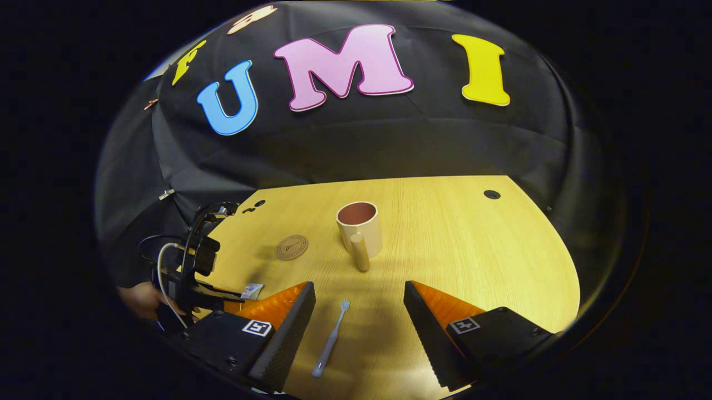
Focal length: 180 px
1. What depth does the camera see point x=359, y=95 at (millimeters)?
403 millimeters.
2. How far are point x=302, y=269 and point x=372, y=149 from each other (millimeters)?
435 millimeters.
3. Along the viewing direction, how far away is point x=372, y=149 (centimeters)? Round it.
54 centimeters.
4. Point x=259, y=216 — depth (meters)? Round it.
0.58 meters.
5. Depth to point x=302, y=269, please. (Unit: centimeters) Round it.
34 centimeters.
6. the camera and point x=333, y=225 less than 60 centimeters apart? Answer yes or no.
Yes.
